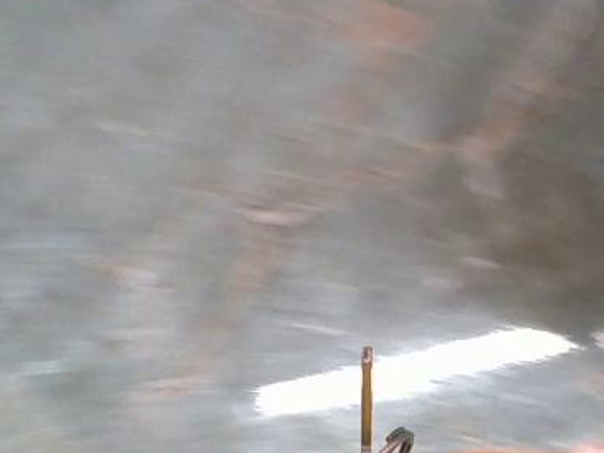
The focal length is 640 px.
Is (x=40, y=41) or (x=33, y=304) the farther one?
(x=33, y=304)

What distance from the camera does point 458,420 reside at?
0.426ft

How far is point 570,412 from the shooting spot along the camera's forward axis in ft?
0.394

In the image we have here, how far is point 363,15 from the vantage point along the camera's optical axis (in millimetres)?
114

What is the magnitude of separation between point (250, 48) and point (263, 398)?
3.00 inches

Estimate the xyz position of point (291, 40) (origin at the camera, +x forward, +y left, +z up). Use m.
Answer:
(0.121, 0.002, 0.034)

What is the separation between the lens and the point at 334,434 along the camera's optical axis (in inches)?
5.61

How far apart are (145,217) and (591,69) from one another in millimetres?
95

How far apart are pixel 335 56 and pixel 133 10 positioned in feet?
0.139

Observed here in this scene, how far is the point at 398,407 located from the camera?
0.135m

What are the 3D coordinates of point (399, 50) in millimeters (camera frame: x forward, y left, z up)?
(114, -17, 31)

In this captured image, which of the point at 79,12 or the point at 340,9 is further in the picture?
the point at 79,12

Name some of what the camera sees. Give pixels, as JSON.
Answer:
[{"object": "key", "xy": [365, 401]}]

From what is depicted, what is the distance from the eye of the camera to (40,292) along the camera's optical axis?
6.41 inches

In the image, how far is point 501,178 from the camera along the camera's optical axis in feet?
0.370

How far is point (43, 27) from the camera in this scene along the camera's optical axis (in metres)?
0.140

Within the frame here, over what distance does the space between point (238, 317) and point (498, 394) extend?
0.058 m

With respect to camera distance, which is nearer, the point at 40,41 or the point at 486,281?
the point at 486,281
